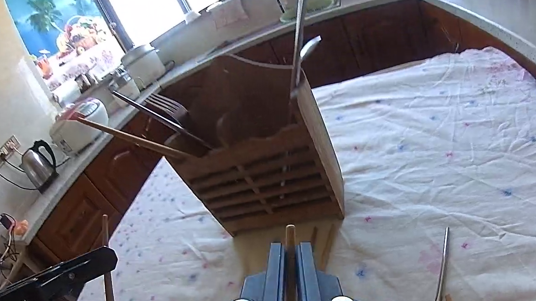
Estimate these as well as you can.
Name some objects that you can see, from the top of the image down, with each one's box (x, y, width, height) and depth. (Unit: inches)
1. white rice cooker: [121, 44, 45, 46]; 64.1 in
2. wooden utensil holder: [167, 78, 177, 158]; 10.1 in
3. metal fork: [144, 93, 45, 31]; 11.3 in
4. white rice cooker: [50, 98, 58, 58]; 41.2 in

